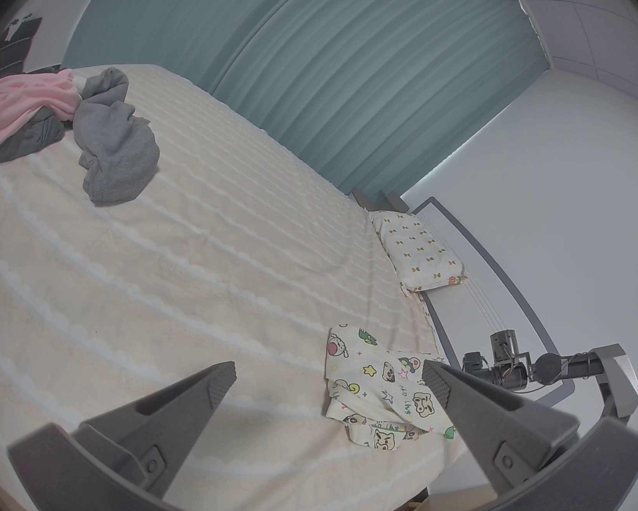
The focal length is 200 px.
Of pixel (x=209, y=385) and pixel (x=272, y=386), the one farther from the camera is pixel (x=272, y=386).
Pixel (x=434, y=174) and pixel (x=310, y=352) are 70.4 inches apart.
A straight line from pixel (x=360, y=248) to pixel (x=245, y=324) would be 25.2 inches long.
